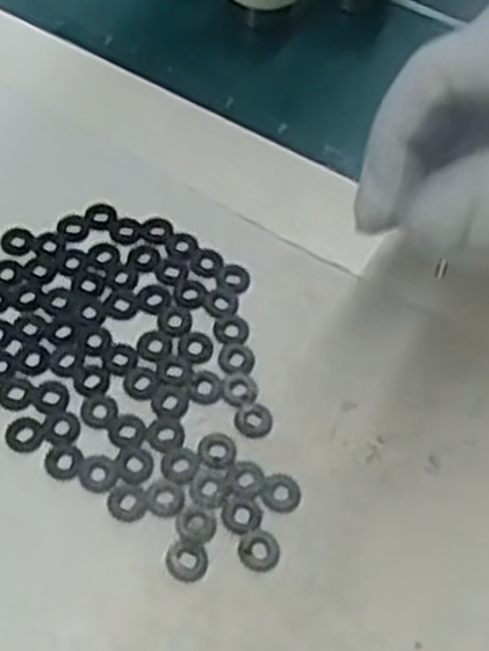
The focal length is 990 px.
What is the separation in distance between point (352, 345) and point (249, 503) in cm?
6.1

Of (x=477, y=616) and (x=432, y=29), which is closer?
(x=477, y=616)

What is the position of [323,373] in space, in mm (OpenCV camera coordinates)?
(23, 14, 297)

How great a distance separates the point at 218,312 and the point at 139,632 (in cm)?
9.6

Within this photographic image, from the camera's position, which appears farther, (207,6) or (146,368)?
(207,6)

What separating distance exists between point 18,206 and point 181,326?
7.1 centimetres

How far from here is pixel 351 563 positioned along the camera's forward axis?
26.6 centimetres

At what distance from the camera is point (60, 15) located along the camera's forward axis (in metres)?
0.372

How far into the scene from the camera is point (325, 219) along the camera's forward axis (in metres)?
0.327

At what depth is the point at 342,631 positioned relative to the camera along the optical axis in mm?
257

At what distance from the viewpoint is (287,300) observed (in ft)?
1.021

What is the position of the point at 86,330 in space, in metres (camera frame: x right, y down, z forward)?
(-0.048, 0.001, 0.297)

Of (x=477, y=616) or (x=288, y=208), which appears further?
(x=288, y=208)

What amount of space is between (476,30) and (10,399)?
0.538ft

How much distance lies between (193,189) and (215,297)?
0.146 ft

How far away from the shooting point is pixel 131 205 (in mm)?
323

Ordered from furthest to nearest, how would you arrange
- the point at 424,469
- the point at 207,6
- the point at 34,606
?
the point at 207,6
the point at 424,469
the point at 34,606

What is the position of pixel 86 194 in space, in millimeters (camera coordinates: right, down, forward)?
(-53, -44, 324)

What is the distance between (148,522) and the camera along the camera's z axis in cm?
26.8

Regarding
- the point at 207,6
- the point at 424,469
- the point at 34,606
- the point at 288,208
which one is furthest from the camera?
the point at 207,6

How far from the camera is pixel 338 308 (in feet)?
1.018

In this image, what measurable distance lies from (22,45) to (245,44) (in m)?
0.086

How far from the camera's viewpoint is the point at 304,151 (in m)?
0.344
